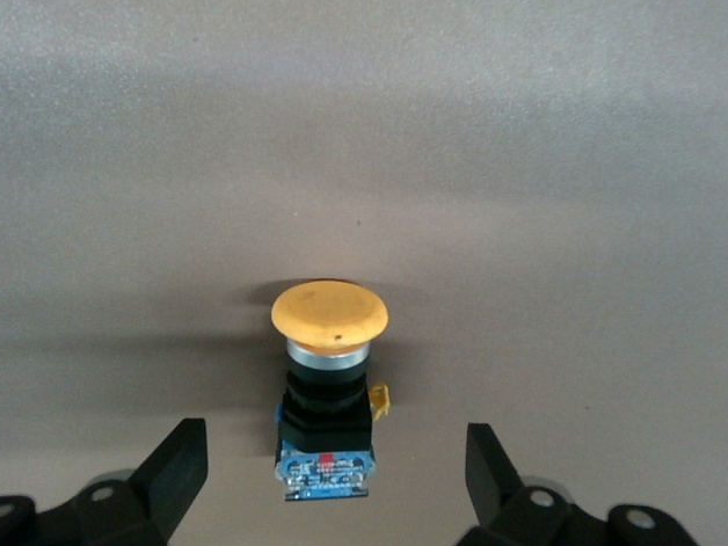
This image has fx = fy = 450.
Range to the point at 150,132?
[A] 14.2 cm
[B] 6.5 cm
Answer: A
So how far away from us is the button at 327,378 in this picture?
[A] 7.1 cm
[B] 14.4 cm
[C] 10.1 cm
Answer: B
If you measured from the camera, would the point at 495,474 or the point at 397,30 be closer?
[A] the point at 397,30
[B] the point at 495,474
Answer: B
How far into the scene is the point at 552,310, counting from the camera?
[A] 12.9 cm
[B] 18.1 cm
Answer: B
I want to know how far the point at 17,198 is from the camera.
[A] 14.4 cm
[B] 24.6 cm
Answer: A
